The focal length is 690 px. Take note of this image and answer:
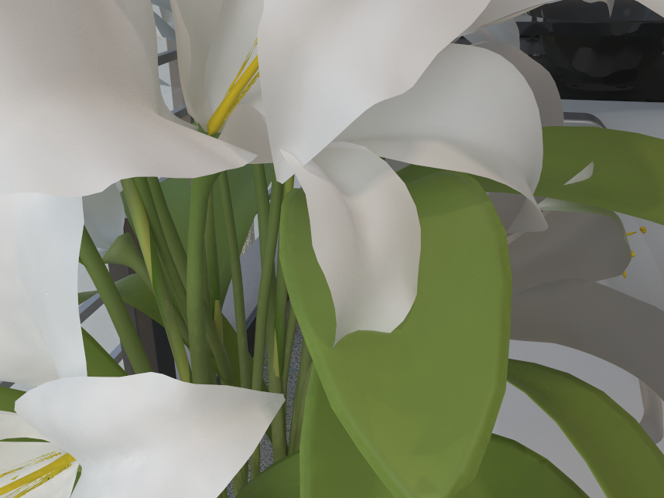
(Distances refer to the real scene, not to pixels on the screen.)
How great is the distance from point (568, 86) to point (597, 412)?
11.1 ft

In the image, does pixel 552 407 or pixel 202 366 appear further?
pixel 202 366

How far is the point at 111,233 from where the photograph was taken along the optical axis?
397 millimetres

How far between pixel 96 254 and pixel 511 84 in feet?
0.58

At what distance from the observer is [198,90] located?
21 cm

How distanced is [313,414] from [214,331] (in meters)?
0.19

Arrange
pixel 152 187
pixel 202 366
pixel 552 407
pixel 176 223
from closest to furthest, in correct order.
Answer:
pixel 552 407
pixel 202 366
pixel 152 187
pixel 176 223

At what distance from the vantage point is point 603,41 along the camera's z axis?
327cm

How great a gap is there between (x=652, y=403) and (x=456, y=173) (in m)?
0.21

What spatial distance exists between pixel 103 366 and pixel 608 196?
0.23 m

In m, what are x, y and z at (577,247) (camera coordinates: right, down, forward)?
(0.11, 0.00, 0.30)

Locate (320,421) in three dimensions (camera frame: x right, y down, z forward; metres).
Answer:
(0.00, 0.05, 0.21)

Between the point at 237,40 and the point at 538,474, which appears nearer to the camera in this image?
the point at 237,40

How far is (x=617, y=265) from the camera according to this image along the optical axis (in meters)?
0.29

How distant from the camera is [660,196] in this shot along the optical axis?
245 mm

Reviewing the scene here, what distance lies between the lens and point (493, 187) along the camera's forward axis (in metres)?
0.26

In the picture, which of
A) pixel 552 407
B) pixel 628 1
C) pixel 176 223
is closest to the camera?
pixel 552 407

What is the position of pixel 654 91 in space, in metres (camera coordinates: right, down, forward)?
(1.53, -0.75, 3.31)

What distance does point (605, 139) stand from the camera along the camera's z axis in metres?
0.27

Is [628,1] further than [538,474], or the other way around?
[628,1]

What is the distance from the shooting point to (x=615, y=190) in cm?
25

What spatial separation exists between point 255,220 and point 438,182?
2.20 m

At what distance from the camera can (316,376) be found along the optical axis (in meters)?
0.23
